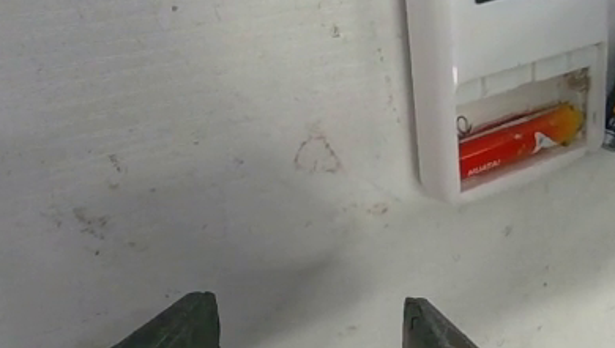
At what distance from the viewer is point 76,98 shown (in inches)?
5.30

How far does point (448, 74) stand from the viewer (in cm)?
15.5

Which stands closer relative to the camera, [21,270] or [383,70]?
[21,270]

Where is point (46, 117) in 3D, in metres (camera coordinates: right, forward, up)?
(-0.050, 0.133, 0.011)

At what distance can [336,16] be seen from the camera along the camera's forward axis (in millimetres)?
156

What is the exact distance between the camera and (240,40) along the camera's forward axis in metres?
0.147

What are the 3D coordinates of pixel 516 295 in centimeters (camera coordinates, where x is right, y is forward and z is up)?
(6.6, 21.0, -3.8)

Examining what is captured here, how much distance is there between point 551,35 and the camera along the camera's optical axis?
0.537 feet

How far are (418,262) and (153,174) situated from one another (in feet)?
0.261

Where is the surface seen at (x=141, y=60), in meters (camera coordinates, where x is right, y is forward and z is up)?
(-0.033, 0.139, 0.022)

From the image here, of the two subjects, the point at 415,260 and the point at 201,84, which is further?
the point at 415,260

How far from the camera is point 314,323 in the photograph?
0.176m

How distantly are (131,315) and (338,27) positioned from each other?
80mm

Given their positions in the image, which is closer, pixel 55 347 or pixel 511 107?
pixel 55 347

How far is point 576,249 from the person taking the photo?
217mm

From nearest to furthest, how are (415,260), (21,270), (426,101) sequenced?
1. (21,270)
2. (426,101)
3. (415,260)

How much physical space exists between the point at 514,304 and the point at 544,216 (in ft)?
0.097

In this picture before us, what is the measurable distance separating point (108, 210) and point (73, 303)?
0.071 feet

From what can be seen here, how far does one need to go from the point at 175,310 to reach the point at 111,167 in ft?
0.110

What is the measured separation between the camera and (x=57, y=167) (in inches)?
5.37

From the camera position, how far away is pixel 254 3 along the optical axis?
0.481 ft

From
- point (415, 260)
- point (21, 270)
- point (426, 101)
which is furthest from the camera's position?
point (415, 260)

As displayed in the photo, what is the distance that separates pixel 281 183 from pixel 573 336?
0.132 meters
